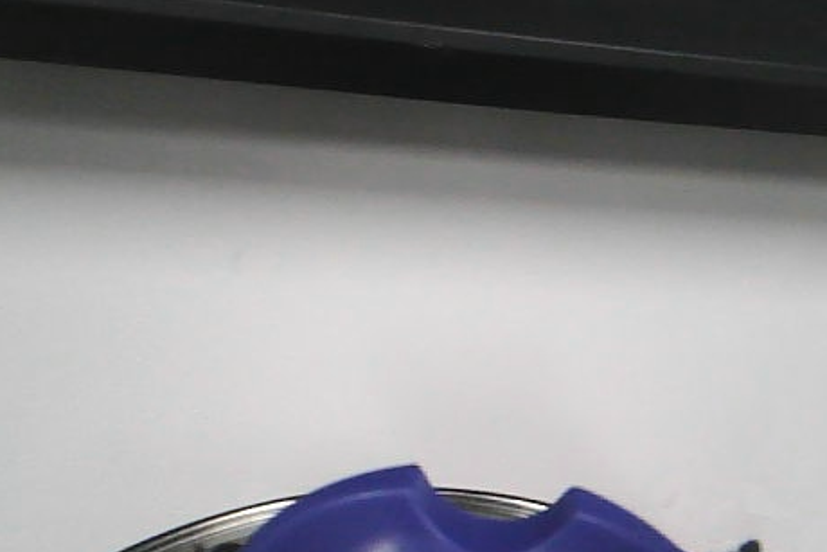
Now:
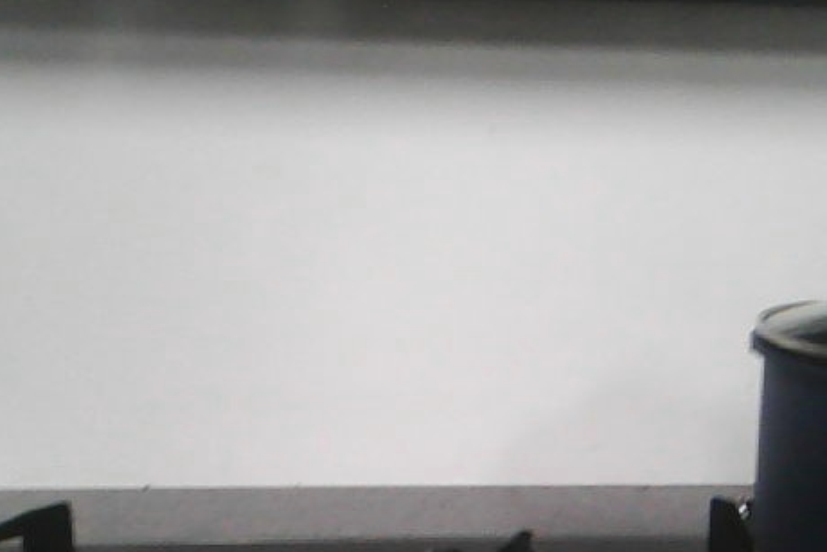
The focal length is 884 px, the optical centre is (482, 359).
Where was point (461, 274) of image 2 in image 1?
[188, 452]
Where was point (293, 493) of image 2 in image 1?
out of view
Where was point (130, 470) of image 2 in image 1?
out of view
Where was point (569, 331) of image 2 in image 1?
hidden
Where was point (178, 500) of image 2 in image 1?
out of view
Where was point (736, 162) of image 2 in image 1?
[576, 314]
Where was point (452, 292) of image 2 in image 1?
[175, 475]
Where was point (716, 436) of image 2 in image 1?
out of view
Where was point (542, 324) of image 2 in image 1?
hidden
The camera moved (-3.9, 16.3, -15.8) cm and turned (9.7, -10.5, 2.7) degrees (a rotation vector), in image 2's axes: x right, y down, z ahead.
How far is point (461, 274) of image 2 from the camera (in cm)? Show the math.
Match in image 1: (188, 452)
Lens distortion: small
Without the rotation = (188, 452) rotated by (-9.7, 10.5, -2.7) degrees = (361, 611)
Shift in y = 611 - 274 = 337 px
Pixels from centre = 611 - 359 = 252 px
Depth = (focal length * move down - pixels from centre * move ahead) / shift = (884 * 16.3 - 252 * (-15.8)) / 337 = (14409.2 - (-3981.6)) / 337 = 18390.8 / 337 = 54.6 cm
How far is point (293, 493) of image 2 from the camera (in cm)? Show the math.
Match in image 1: out of view, so can't triangulate
Depth ~ 55.8 cm
